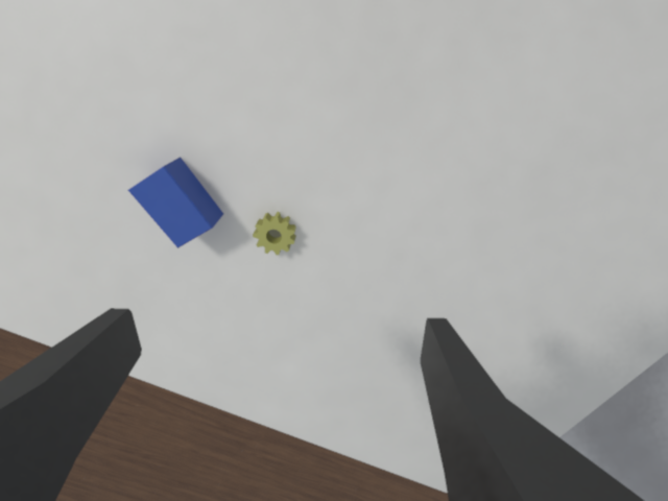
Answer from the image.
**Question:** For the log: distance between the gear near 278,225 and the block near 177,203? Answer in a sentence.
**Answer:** It comes to 5.7 cm.

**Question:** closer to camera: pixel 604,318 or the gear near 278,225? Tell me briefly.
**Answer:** Going with the gear near 278,225.

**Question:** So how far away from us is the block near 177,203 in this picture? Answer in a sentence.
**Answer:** The camera is 19.9 cm from the block near 177,203.

